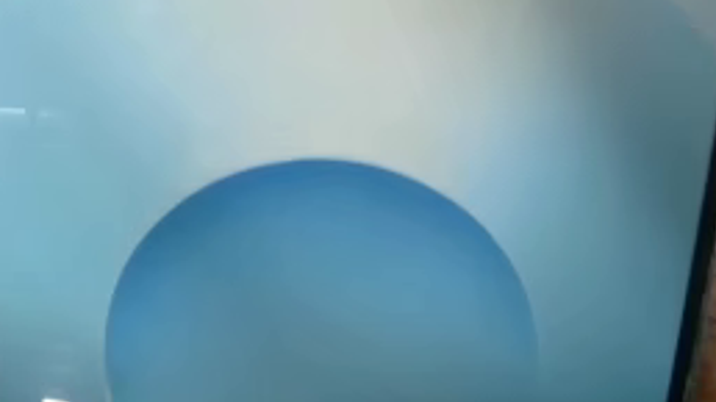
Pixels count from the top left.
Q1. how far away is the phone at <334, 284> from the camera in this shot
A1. 8.6 cm.

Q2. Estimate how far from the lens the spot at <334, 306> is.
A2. 8.7 cm.

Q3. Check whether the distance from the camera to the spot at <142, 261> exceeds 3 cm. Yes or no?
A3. Yes.

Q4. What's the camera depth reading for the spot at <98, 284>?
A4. 8.6 cm.

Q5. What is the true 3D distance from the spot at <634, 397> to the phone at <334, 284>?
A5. 3.3 cm.

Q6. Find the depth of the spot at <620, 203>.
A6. 8.5 cm.

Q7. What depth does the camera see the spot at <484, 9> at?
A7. 7.8 cm.

